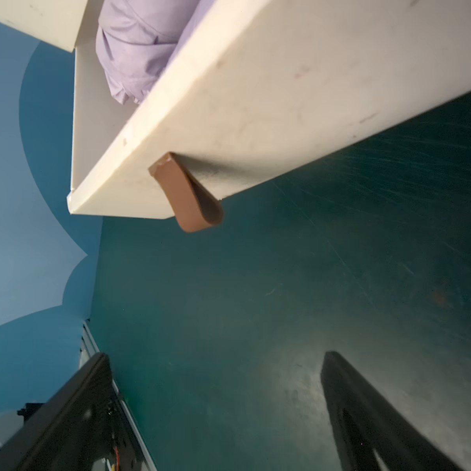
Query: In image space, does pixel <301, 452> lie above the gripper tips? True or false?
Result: false
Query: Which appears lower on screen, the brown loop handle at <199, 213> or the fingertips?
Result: the fingertips
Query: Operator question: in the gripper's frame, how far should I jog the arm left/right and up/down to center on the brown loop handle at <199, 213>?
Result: 9 mm to the left / 44 mm up
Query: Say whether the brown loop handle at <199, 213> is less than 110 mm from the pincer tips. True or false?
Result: true
